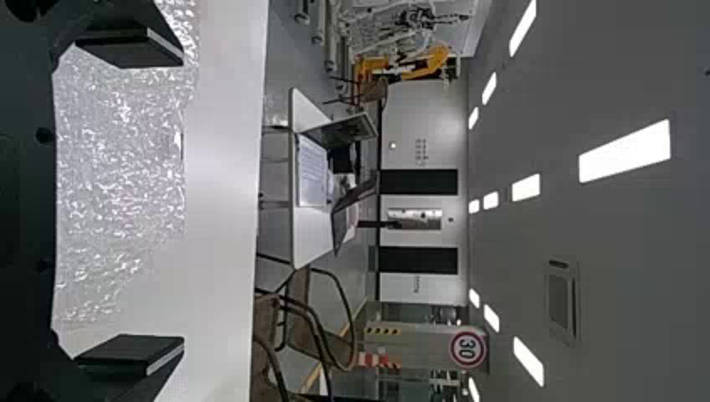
[request] I need the actual distance from the point at column 568, row 37 to the point at column 459, row 228, not the on-screen one.
A. 6.1m
B. 4.2m
[reply] B
[request] Could you estimate how far the point at column 568, row 37 is from the camera?
A. 3.7m
B. 2.3m
[reply] A
[request] Tell me by how much the point at column 459, row 215 is farther from the camera than the point at column 677, row 97.
A. 9.9m
B. 2.6m
C. 5.0m
D. 1.3m
[reply] C
[request] Depth check: which is nearer the camera, the point at column 459, row 228 or the point at column 104, row 164?
A. the point at column 104, row 164
B. the point at column 459, row 228
[reply] A
